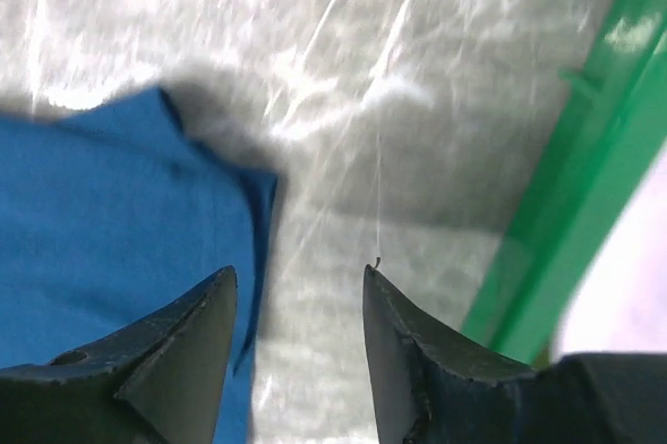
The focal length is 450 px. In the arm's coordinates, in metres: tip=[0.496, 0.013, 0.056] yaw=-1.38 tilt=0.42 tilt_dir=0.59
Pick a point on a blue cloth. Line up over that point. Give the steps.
Blue cloth: at (82, 220)
Spot straight below the gripper: (317, 227)
Gap right in the image: about -0.103 m
Gap up in the image: about -0.002 m
Image right, in the arm's axes = (cos(yaw), sin(yaw)) = (cos(-1.38), sin(-1.38)) = (0.190, -0.982)
Image up, in the arm's axes = (-sin(yaw), cos(yaw)) = (0.982, 0.190)
Move = gap right * image right + gap up * image up = -0.103 * (0.190, -0.982) + (-0.002) * (0.982, 0.190) = (-0.022, 0.101) m
New position = tip + move = (0.496, 0.013) + (-0.022, 0.101) = (0.474, 0.114) m
Distance to move = sqrt((-0.022)^2 + 0.101^2) = 0.103 m
Lined up to begin with (within 0.02 m)? 0.103 >= 0.02, so no
